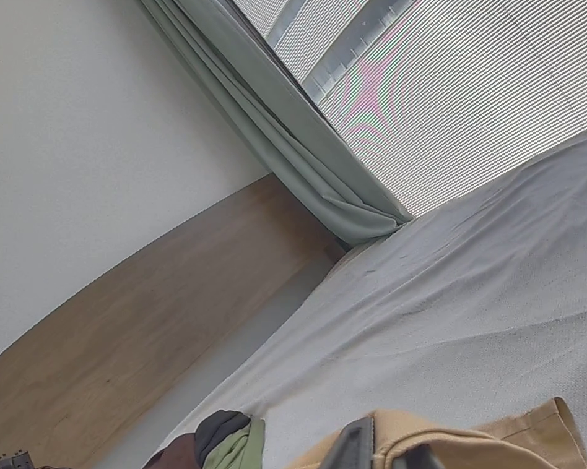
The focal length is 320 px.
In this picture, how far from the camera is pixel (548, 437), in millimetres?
131 millimetres from the camera.
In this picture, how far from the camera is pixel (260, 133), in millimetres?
1242 millimetres from the camera.
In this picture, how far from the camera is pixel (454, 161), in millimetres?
950 millimetres from the camera.
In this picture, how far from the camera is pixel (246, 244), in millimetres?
1184 millimetres from the camera.
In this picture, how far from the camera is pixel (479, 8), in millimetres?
697 millimetres from the camera.
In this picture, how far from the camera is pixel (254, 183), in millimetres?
1308 millimetres from the camera.
